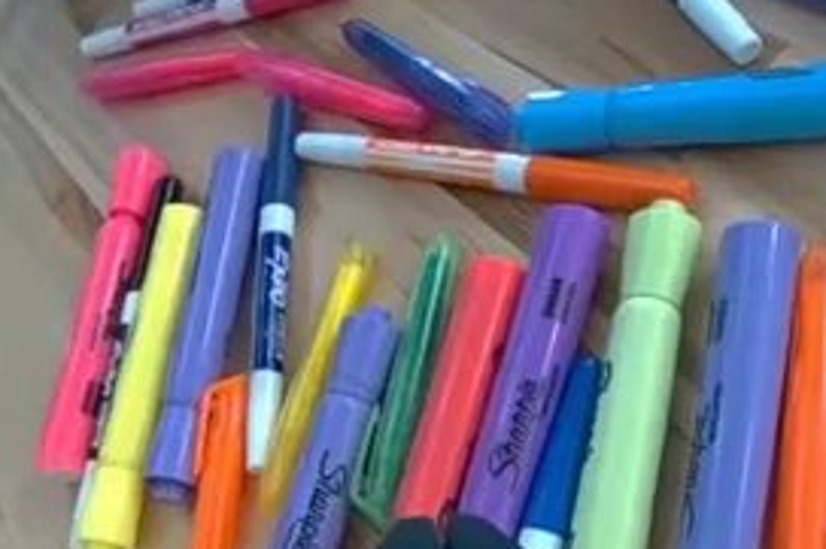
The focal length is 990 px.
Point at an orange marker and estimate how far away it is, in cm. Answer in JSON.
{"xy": [226, 401], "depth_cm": 29.7}
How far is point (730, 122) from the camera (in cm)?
24.9
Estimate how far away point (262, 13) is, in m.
0.373
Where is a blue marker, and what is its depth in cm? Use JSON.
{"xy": [286, 113], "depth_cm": 33.7}
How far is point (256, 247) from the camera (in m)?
0.327
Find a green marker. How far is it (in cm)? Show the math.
Location: (393, 429)
Edge pixels: (366, 518), (451, 240)
Apparent size = sqrt((451 - 366)^2 + (518 - 240)^2) = 291 px
True size ≈ 8.5 cm
Distance = focal length * true size / apparent size = 990 * 8.5 / 291 = 28.9 cm
